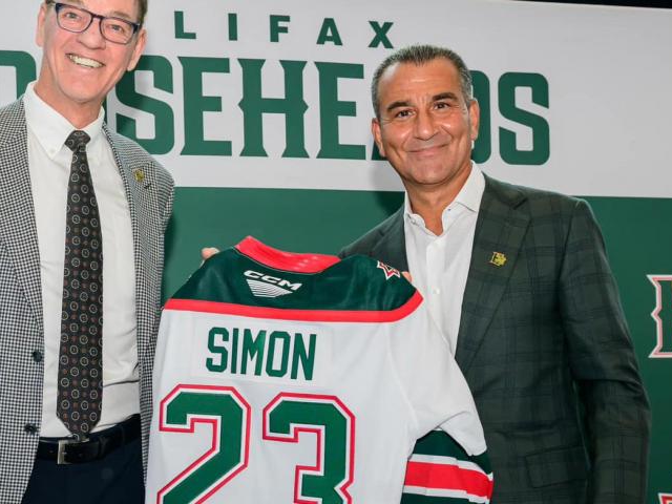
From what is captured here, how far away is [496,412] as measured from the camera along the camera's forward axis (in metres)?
1.90

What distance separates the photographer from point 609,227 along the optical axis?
3491 mm

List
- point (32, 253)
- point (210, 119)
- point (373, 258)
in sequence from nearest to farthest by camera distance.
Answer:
1. point (32, 253)
2. point (373, 258)
3. point (210, 119)

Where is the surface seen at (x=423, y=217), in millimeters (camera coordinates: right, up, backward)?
(201, 79, -2125)

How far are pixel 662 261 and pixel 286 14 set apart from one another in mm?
1683

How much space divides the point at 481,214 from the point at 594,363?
390mm

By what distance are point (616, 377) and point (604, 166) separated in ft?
5.88

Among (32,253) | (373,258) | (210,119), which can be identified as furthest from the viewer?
(210,119)

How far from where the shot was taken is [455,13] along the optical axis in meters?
3.38

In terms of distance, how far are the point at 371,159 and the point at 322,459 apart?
166cm

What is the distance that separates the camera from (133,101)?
3031mm

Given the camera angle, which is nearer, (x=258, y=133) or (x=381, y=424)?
(x=381, y=424)

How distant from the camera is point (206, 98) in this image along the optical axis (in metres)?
3.10

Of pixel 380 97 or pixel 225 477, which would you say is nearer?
pixel 225 477

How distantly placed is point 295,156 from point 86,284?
1539 mm

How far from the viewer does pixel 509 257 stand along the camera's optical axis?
195 cm

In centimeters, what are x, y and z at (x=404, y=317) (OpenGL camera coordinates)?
(13, -12, -175)

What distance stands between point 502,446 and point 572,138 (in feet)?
6.19

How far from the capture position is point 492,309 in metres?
1.91

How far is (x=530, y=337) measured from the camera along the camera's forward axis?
192 centimetres

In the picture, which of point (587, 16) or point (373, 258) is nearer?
point (373, 258)

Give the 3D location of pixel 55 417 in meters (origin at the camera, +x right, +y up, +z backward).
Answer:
(-0.54, -0.32, -1.71)

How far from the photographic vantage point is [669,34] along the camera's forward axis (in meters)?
3.60
